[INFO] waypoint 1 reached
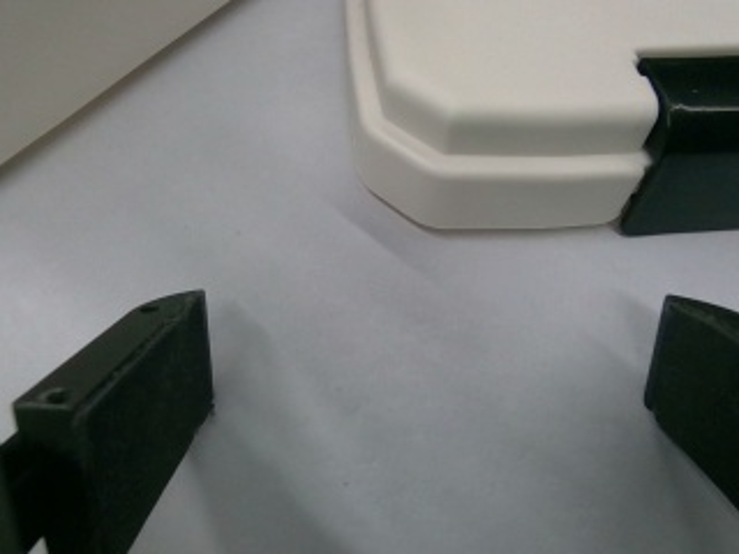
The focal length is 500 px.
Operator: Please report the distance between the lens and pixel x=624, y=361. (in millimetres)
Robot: roughly 100 mm
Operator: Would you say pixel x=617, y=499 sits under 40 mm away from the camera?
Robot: no
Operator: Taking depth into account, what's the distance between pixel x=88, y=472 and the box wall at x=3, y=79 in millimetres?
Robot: roughly 99 mm
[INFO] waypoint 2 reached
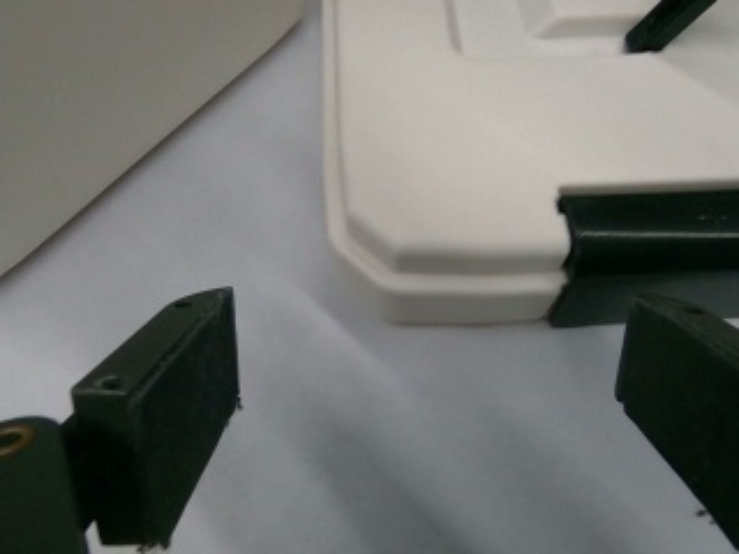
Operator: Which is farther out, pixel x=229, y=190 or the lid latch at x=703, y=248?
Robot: pixel x=229, y=190
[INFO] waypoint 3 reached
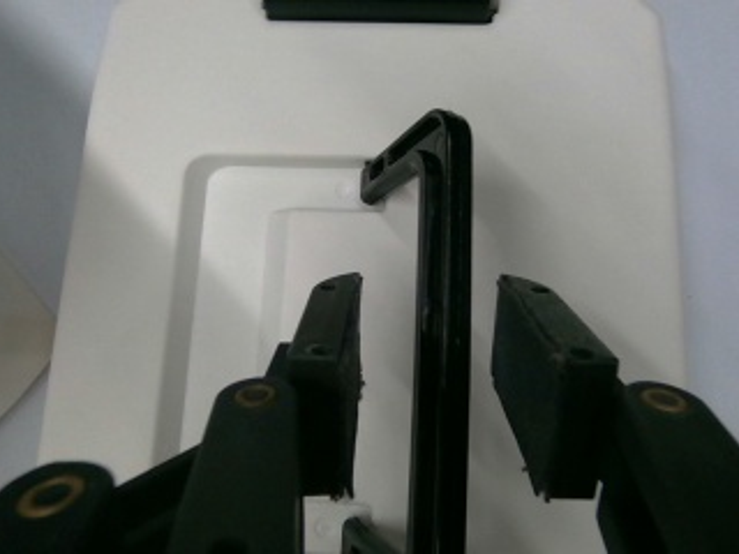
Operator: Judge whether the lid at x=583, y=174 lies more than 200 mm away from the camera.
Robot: no
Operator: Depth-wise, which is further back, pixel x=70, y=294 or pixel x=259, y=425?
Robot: pixel x=70, y=294
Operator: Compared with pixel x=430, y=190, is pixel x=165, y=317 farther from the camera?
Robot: yes
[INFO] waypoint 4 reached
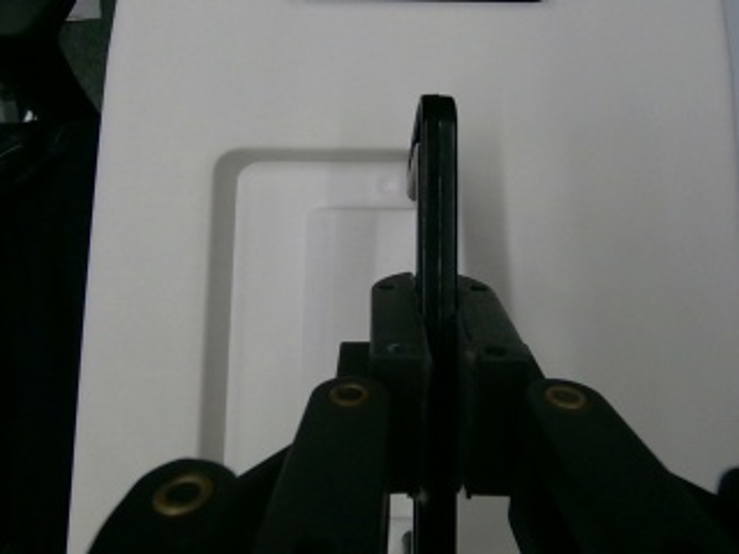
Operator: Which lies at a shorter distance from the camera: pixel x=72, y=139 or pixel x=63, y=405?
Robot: pixel x=63, y=405
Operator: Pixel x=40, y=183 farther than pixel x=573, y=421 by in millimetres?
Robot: roughly 328 mm
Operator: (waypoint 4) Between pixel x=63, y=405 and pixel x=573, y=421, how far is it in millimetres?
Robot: roughly 377 mm
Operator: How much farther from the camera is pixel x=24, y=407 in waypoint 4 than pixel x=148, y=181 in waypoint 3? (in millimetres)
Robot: 199 mm
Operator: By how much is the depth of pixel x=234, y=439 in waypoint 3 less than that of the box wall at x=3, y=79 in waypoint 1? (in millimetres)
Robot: 50 mm
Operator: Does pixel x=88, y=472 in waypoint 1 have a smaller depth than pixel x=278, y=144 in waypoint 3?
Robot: yes
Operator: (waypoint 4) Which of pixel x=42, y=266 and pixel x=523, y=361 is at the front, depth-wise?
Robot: pixel x=523, y=361
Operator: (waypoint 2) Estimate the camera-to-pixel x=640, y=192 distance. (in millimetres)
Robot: roughly 116 mm
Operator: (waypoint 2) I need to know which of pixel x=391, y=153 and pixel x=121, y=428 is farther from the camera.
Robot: pixel x=391, y=153
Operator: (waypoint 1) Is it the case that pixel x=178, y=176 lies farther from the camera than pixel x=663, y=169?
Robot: yes
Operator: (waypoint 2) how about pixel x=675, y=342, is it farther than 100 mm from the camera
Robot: no
